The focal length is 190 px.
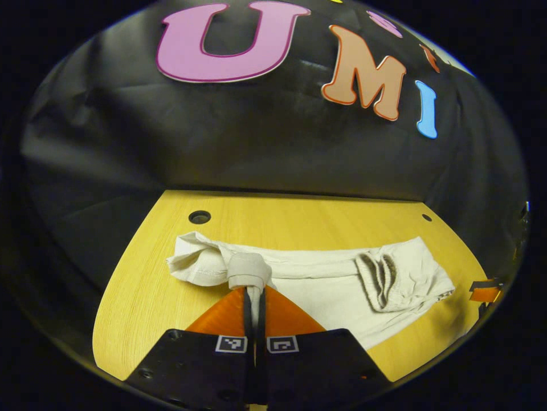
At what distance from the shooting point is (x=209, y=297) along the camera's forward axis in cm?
23.0

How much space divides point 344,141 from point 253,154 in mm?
249

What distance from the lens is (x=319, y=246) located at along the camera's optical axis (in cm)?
36.4

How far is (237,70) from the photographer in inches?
10.09

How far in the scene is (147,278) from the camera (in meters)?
0.229

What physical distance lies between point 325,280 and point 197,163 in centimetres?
39.9

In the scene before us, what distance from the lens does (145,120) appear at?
0.916ft

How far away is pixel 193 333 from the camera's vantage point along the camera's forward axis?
6.0 centimetres

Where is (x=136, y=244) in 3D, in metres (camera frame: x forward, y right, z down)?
(0.290, -0.279, 0.090)

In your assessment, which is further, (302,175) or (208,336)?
(302,175)

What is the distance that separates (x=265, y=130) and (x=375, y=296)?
0.439 metres

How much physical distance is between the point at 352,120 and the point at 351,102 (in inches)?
2.30

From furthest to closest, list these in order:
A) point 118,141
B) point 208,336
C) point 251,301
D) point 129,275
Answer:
point 118,141 > point 129,275 > point 251,301 > point 208,336

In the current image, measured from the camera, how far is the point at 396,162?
535 mm

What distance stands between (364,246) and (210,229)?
1.146ft

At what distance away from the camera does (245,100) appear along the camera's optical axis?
31.5 centimetres

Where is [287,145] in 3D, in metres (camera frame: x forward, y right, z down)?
(0.419, 0.036, -0.163)

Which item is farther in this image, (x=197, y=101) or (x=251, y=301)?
(x=197, y=101)

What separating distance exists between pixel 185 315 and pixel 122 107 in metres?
0.463

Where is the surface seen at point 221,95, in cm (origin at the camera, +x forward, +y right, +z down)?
(29.4, -9.8, -25.1)

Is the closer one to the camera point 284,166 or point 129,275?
point 129,275

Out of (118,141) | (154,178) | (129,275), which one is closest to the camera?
(129,275)

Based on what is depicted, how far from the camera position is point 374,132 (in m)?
0.440
